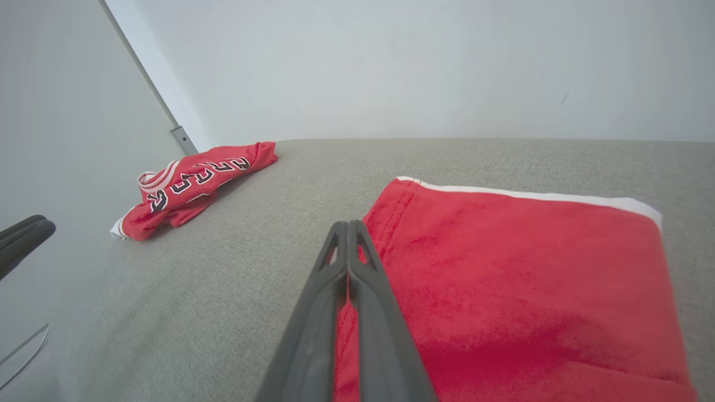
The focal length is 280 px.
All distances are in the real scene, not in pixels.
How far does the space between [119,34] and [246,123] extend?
1.548 feet

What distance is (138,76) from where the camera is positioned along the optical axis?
856 millimetres

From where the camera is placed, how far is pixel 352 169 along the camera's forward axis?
0.35 metres

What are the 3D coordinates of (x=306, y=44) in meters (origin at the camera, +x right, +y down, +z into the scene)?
(-0.113, -0.384, 0.585)

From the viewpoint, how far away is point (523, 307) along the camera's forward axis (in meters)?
0.12

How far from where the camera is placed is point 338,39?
1.771 ft

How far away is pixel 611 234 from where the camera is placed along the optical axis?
0.14 m

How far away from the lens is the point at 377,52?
1.682ft

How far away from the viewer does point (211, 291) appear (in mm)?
251

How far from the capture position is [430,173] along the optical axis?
11.43 inches

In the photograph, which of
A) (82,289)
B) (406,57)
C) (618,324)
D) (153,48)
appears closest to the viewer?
(618,324)

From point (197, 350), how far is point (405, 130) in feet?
1.70

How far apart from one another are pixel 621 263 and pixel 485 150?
21.3cm

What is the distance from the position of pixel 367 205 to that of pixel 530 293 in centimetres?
16.9

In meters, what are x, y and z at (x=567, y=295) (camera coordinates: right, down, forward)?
(0.097, 0.034, 0.123)

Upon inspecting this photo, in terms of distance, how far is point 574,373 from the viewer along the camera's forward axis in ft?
0.35

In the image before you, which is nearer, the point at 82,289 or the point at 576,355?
the point at 576,355

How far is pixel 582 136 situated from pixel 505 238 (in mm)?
395

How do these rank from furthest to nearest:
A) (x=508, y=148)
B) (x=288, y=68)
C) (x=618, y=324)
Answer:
1. (x=288, y=68)
2. (x=508, y=148)
3. (x=618, y=324)

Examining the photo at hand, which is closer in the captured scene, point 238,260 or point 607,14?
point 238,260

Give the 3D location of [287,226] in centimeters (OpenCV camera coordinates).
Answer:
(-7.5, 0.6, 28.6)

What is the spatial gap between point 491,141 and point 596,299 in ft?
0.85

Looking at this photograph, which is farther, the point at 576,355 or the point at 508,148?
the point at 508,148
